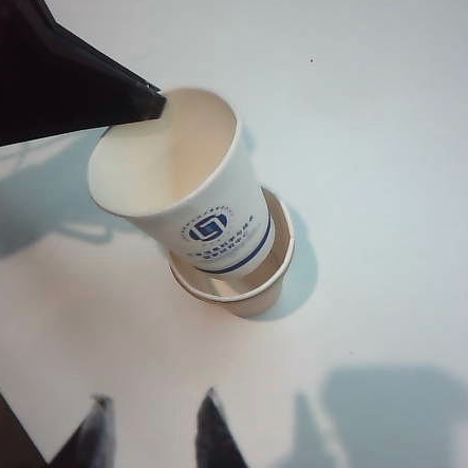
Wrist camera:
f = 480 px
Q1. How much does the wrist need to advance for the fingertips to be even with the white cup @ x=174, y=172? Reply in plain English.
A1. Around 16.3 centimetres forward.

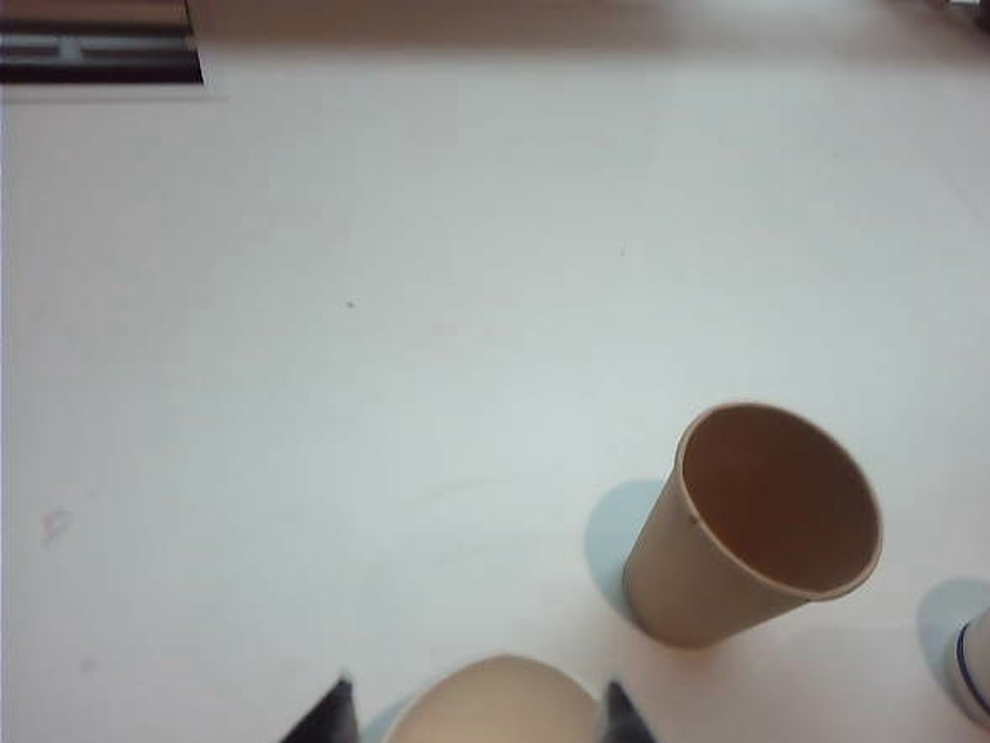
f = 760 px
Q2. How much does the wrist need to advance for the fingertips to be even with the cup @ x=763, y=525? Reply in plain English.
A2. Around 18.9 centimetres forward.

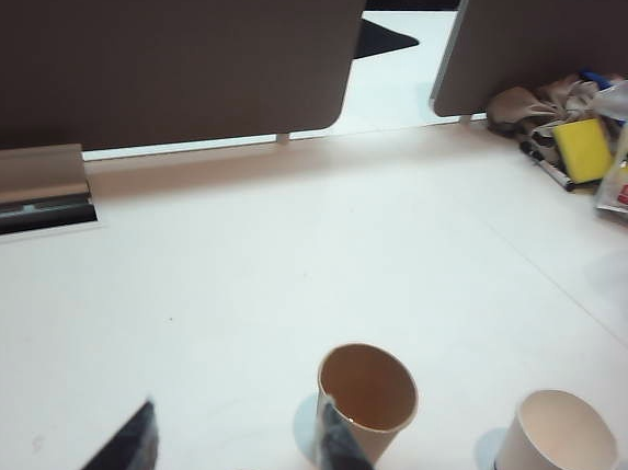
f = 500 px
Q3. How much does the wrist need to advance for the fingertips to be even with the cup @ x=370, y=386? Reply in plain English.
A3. Around 23.4 centimetres forward.

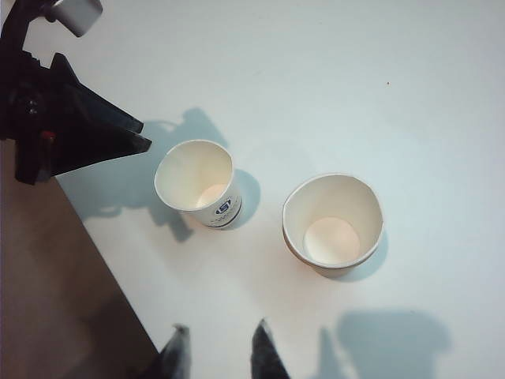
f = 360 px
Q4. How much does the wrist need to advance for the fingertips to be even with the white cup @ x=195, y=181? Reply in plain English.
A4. Around 26.5 centimetres forward.

